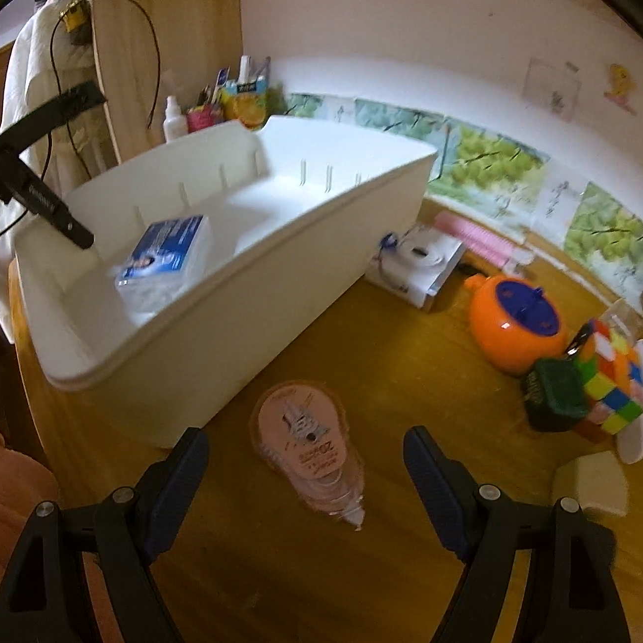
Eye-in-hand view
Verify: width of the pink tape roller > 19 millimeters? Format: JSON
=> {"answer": true}
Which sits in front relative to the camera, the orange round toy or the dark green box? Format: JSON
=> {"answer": "dark green box"}
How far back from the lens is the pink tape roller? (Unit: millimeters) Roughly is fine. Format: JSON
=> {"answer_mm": 149}
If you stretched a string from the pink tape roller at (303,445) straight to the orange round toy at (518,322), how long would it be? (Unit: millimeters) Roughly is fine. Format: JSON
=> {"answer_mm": 148}
